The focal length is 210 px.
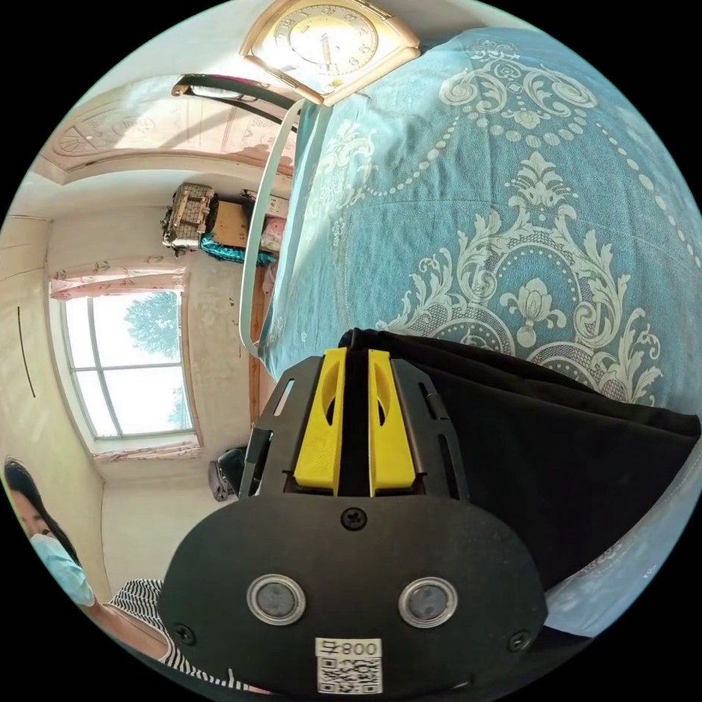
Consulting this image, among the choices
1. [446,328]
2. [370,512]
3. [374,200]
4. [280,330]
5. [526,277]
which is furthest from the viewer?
[280,330]

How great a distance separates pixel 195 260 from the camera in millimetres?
2268

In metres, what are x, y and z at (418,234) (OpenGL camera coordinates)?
(0.094, 0.164, -0.262)

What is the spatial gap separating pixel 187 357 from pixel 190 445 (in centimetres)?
169.2

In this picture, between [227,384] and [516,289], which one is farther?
[227,384]

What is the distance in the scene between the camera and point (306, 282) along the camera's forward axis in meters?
0.510

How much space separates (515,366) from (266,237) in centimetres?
228.1

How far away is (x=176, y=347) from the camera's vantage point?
2634mm

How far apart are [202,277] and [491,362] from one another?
3330 millimetres

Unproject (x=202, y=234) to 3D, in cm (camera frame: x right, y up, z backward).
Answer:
(-148.2, 116.9, -161.9)

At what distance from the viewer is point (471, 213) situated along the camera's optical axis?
0.653 ft

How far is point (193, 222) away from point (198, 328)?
5.536ft

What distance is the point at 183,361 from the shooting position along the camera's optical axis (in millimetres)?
2675

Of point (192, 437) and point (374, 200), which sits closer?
point (374, 200)

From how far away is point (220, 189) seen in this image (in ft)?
4.829

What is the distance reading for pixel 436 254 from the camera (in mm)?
244

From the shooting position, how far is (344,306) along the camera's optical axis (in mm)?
396

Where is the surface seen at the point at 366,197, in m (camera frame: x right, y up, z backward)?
(0.028, 0.286, -0.334)

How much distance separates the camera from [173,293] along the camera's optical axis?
2.308 meters

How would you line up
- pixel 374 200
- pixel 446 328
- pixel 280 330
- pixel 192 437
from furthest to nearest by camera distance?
pixel 192 437 > pixel 280 330 > pixel 374 200 > pixel 446 328

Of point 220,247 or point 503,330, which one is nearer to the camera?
point 503,330

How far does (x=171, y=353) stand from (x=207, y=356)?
2.028 feet

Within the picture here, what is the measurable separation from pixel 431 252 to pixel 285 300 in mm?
474
